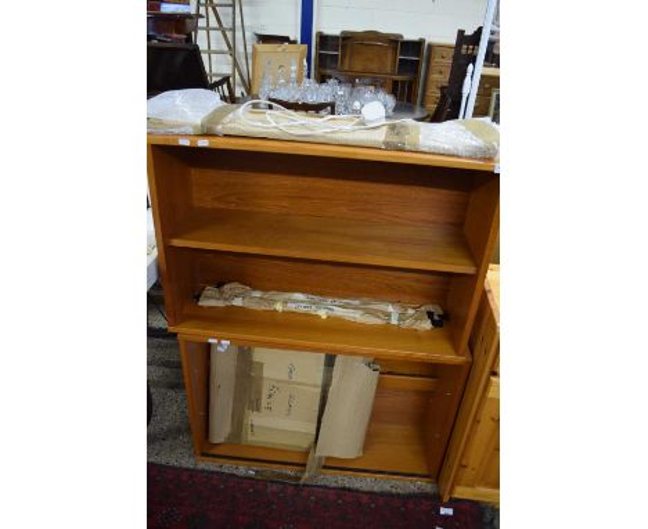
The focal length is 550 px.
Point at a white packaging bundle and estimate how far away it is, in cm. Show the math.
Pixel: (323, 305)
Edges: (201, 294), (439, 319)
Size in the image = √((439 − 201)² + (319 − 294)²) = 239 px
Actual size ≈ 72.1 cm
Distance from the camera = focal length × actual size ÷ size in the image = 550 × 72.1 ÷ 239 = 165.9 cm
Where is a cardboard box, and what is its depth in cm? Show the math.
Pixel: (291, 399)
Edges: (211, 391), (371, 407)
Size in the image = √((371 − 211)² + (407 − 391)²) = 161 px
Actual size ≈ 50.4 cm
Distance from the camera = focal length × actual size ÷ size in the image = 550 × 50.4 ÷ 161 = 172.2 cm
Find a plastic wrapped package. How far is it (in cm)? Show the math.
Pixel: (364, 136)
Edges: (204, 122), (497, 141)
Size in the image = √((497 − 204)² + (141 − 122)²) = 294 px
Actual size ≈ 66.5 cm
Distance from the camera = focal length × actual size ÷ size in the image = 550 × 66.5 ÷ 294 = 124.4 cm
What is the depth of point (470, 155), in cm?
122.0
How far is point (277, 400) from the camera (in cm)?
175.0
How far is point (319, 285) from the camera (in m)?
1.722
